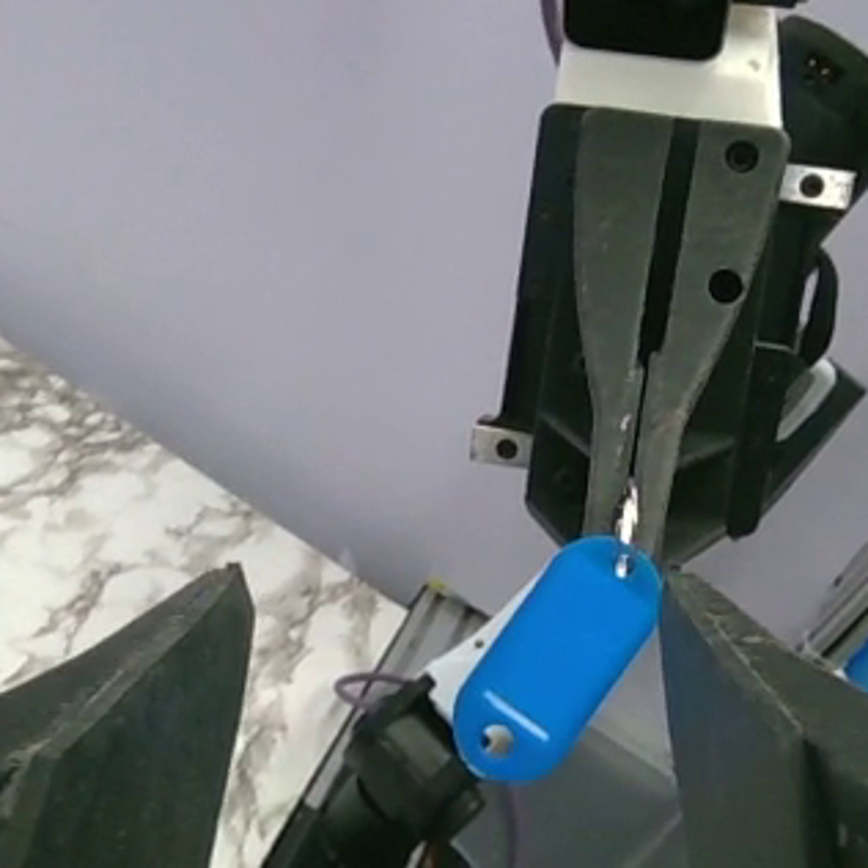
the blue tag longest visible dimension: 49 mm
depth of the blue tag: 192 mm
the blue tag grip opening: 21 mm
